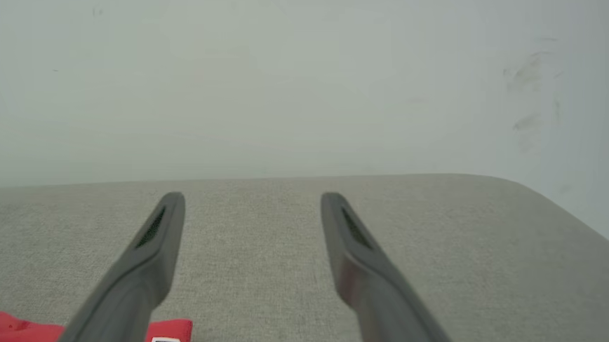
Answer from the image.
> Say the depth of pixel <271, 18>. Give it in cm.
approx. 57.3 cm
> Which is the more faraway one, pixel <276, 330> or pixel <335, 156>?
pixel <335, 156>
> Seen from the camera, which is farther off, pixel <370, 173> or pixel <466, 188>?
pixel <370, 173>
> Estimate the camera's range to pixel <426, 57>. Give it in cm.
approx. 61.7 cm
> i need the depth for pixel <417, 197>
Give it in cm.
approx. 45.7 cm
